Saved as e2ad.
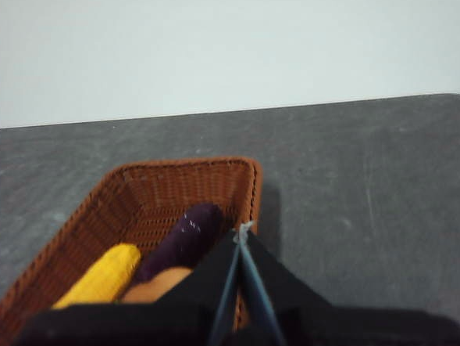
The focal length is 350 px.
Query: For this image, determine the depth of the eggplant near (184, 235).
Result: 34.3cm
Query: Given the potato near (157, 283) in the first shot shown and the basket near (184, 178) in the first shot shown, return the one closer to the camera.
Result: the potato
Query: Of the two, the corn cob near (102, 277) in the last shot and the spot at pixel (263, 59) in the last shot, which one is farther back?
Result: the spot at pixel (263, 59) in the last shot
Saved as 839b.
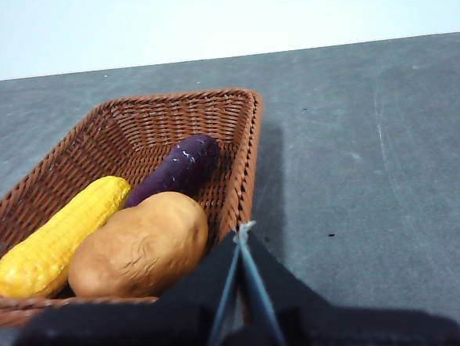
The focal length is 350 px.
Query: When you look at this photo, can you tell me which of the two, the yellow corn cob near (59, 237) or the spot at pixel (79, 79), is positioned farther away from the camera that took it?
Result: the spot at pixel (79, 79)
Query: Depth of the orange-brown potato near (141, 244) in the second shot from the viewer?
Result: 21.2cm
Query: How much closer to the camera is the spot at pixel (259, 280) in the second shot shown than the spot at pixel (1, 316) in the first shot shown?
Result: 18.0cm
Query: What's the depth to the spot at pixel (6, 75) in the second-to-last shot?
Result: 76.4cm
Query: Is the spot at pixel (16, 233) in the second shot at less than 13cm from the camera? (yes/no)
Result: no
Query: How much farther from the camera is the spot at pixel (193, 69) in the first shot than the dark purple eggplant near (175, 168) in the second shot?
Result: 42.1cm
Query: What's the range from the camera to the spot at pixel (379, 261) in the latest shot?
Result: 25.7cm
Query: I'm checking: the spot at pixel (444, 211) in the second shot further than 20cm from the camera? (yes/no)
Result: yes
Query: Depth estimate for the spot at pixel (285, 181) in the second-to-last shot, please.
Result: 50.0cm
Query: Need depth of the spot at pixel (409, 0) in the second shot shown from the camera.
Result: 62.7cm
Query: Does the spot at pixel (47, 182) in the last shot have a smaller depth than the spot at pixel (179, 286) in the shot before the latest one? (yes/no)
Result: no
